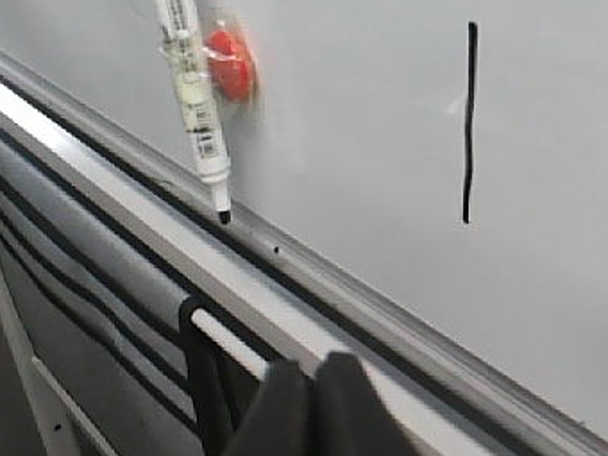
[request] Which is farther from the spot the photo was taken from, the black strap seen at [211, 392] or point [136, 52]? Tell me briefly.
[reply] It would be the black strap seen at [211, 392].
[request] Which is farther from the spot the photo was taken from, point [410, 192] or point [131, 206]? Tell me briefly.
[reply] It would be point [131, 206].
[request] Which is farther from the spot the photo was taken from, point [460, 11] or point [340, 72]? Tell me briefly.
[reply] It would be point [340, 72].
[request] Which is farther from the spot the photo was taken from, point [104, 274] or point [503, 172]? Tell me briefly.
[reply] It would be point [104, 274].
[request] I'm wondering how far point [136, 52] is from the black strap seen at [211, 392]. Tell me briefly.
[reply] Roughly 23.5 centimeters.
